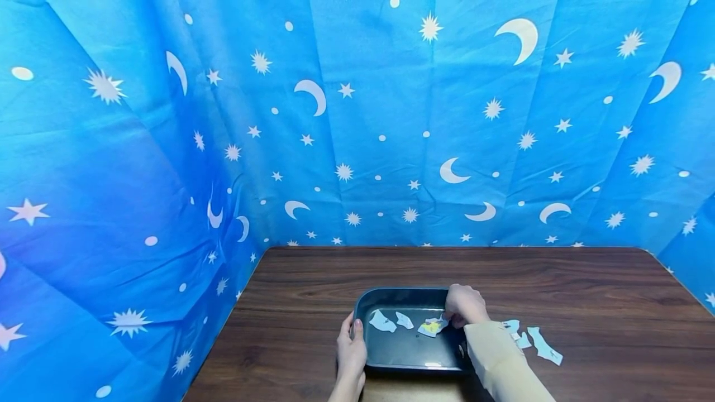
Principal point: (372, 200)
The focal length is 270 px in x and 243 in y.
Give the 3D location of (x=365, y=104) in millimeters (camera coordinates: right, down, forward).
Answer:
(-14, -202, 523)

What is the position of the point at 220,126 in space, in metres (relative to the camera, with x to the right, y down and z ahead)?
(-0.304, -0.162, 0.548)

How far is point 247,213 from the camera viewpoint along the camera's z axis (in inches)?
27.02

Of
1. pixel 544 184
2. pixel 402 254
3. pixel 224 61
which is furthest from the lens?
pixel 402 254

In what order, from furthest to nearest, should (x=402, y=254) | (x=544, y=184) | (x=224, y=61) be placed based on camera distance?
(x=402, y=254), (x=544, y=184), (x=224, y=61)

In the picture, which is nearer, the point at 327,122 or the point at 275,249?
the point at 327,122

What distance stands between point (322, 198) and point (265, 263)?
0.893ft

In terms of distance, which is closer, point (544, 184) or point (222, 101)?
point (222, 101)

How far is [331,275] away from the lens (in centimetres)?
68.6

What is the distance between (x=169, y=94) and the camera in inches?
15.31

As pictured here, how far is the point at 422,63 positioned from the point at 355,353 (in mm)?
548

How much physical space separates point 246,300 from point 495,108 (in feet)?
2.331

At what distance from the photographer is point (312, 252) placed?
2.528 feet

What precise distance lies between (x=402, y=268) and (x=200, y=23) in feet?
2.206

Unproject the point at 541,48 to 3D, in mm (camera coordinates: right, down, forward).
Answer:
(277, -276, 451)

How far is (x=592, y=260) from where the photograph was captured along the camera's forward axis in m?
0.667

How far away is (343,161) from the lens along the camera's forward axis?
23.91 inches

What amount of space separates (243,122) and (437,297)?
0.588 m

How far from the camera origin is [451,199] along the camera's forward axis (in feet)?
2.101

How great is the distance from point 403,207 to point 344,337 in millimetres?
337

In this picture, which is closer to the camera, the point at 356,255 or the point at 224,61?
the point at 224,61

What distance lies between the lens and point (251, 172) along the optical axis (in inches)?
25.45

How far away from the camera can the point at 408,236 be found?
738 mm
